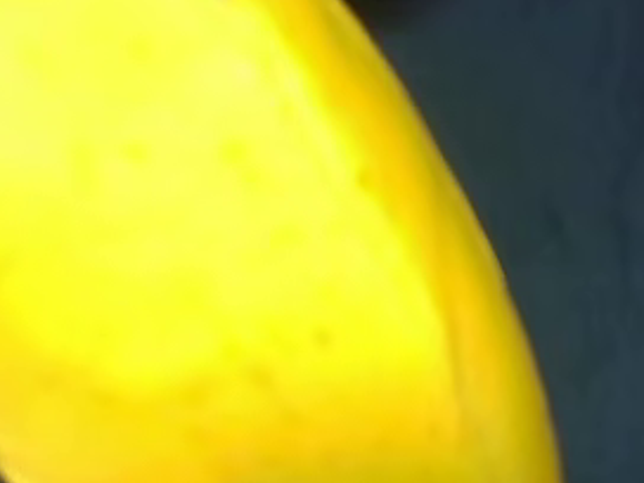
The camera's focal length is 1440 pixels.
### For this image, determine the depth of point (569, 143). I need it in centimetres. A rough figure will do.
around 29 centimetres

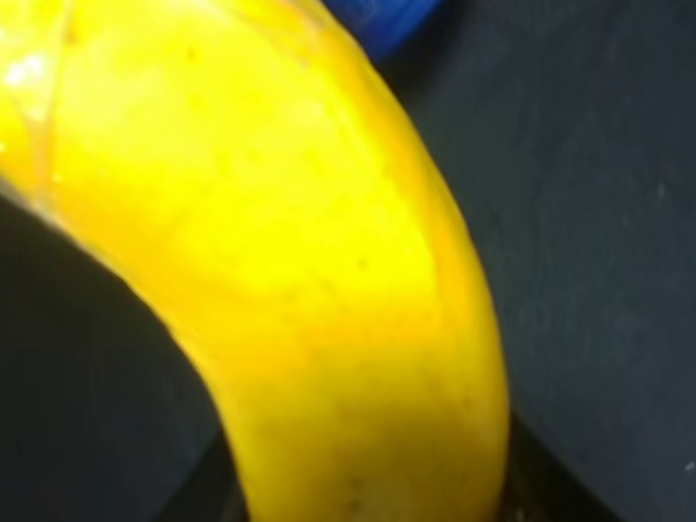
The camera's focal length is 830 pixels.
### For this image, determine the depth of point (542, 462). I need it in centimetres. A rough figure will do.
around 10 centimetres

